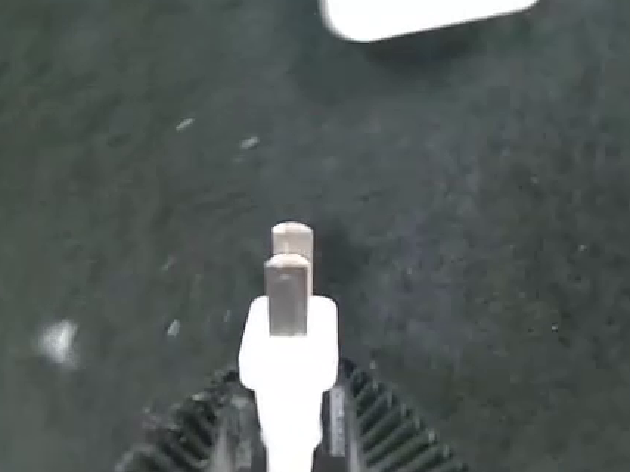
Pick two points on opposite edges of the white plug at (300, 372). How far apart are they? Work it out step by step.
Actual span: about 1.6 cm
Edges: (239, 372), (337, 372)
Span in the image = 337 - 239 = 98 px
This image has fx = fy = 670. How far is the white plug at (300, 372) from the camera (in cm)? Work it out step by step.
Depth = focal length * actual span / span in the image = 670 * 1.6 / 98 = 10.9 cm
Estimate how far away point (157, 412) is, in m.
0.130
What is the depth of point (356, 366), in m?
0.125
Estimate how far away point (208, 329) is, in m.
0.125
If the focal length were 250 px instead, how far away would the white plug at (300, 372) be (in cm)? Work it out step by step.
Depth = focal length * actual span / span in the image = 250 * 1.6 / 98 = 4.1 cm
